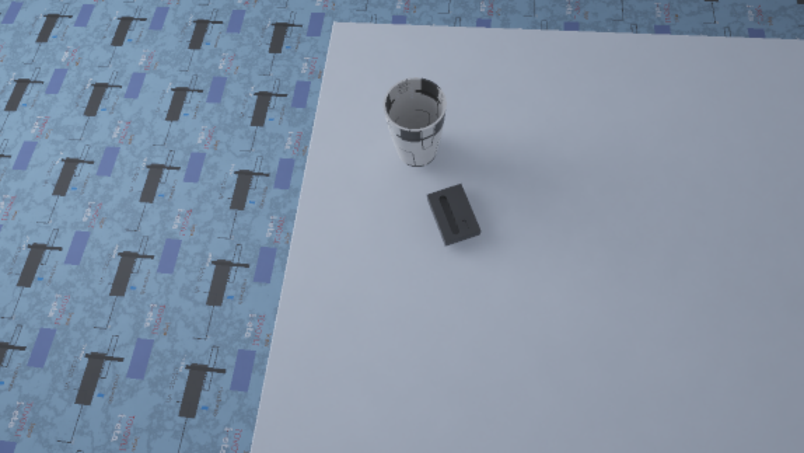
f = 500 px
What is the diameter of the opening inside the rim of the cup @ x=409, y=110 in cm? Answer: 8cm.
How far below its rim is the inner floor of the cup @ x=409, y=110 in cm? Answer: 13cm.
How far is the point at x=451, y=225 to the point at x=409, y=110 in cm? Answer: 19cm.
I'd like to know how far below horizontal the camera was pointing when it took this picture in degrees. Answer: 70 deg.
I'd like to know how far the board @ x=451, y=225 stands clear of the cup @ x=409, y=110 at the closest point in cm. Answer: 5cm.
